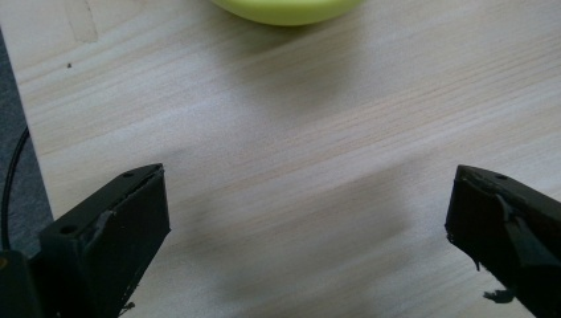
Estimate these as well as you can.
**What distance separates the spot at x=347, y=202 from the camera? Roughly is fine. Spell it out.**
one hundred thirteen millimetres

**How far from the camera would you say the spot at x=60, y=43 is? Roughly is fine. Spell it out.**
one hundred twenty millimetres

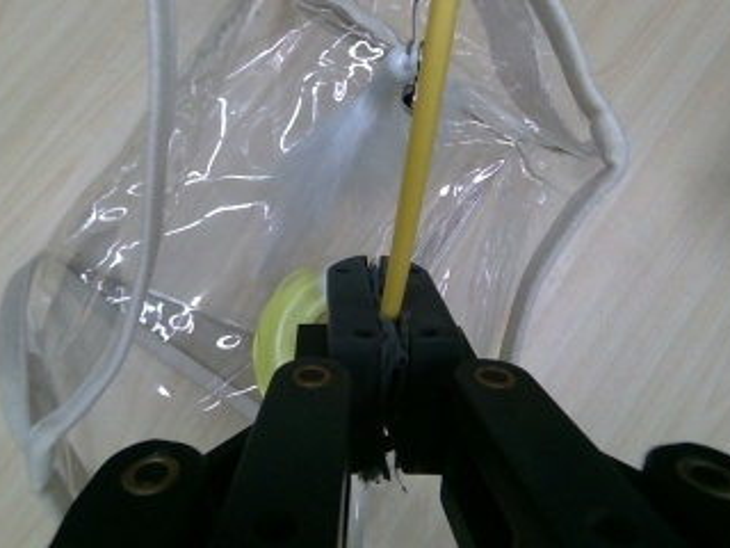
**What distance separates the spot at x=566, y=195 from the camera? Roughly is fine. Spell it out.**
three hundred thirty-two millimetres

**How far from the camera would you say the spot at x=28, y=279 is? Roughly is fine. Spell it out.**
two hundred eighty-seven millimetres

